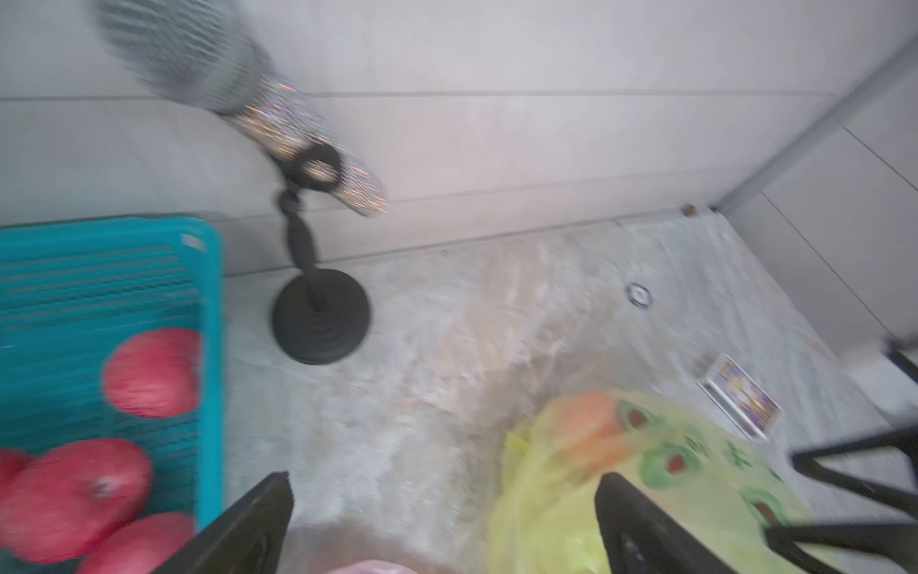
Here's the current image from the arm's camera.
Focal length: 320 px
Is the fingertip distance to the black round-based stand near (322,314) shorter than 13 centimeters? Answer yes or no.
no
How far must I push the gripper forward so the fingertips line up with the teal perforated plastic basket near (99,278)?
approx. 206 millimeters
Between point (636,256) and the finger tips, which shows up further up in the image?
point (636,256)
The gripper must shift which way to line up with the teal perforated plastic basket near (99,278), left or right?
left
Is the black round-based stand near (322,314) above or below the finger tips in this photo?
above
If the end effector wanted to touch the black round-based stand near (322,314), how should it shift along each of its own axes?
left by 139 millimeters, down by 89 millimeters and forward by 250 millimeters
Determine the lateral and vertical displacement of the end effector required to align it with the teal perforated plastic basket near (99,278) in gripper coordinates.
left by 316 millimeters and down by 27 millimeters
